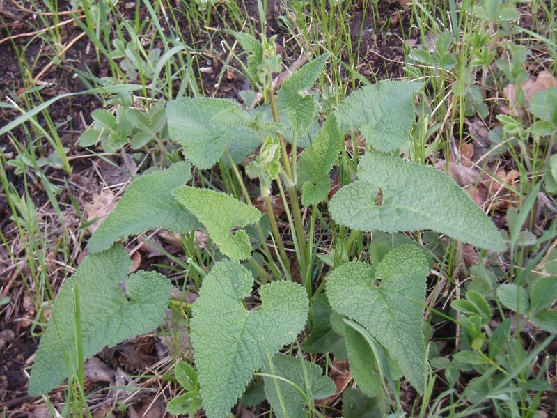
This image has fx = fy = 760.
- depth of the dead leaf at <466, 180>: 0.676 m
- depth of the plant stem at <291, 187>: 0.605 m
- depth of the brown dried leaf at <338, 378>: 0.594 m
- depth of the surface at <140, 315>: 0.580 m
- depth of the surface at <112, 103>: 0.796 m
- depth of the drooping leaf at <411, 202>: 0.560 m
